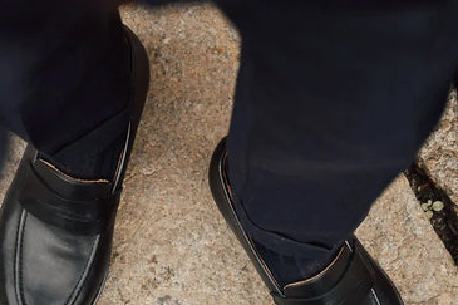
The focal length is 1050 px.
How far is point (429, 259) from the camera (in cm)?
93.7
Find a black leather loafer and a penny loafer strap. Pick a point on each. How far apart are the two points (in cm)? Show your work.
Black leather loafer: pixel (59, 241), depth ~ 88.7 cm
Penny loafer strap: pixel (65, 206), depth ~ 86.2 cm
Difference across the image ~ 3.1 cm
Depth difference = 88.7 - 86.2 = 2.5 cm
Distance = sqrt(difference across the image**2 + depth difference**2) = sqrt(3.1**2 + 2.5**2) = 4.0 cm
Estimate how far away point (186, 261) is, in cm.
93.1
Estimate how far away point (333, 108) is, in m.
0.64
